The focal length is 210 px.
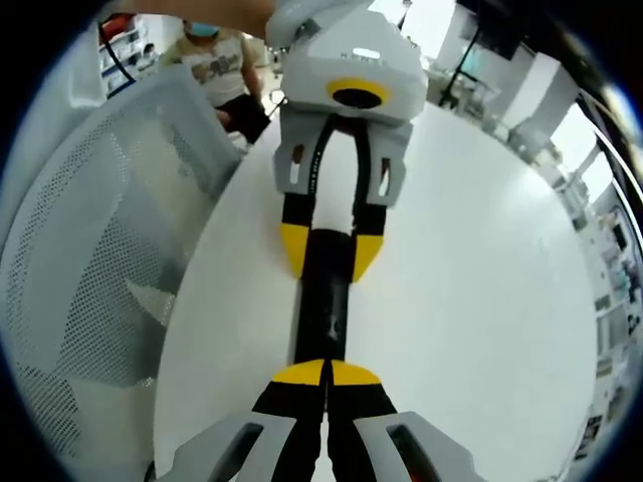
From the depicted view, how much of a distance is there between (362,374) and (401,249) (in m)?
0.15

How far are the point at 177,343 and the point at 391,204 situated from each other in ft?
0.67

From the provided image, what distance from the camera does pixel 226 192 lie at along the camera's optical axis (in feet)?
0.69

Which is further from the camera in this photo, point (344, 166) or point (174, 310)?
point (344, 166)

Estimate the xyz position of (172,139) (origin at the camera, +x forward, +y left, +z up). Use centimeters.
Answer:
(15.8, 16.4, 12.7)

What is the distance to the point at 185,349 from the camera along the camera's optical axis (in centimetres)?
13.6

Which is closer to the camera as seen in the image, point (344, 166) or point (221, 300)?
point (221, 300)

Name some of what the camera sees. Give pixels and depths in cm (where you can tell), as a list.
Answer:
- person (216, 60)
- remote (324, 301): 15.9 cm
- chair (90, 261)

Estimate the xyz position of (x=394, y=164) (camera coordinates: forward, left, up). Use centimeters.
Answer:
(13.1, -4.8, 6.4)

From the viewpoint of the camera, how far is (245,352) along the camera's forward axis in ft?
0.48

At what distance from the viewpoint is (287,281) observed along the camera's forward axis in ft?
0.58

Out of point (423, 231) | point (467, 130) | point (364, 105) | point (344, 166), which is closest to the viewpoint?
point (364, 105)

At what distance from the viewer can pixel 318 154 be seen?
137 mm

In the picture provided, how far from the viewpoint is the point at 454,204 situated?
254 millimetres

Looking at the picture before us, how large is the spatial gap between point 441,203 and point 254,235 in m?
0.23

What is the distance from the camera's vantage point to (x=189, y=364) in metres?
0.13

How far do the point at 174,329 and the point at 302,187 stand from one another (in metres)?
0.16

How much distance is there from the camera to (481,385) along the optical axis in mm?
149
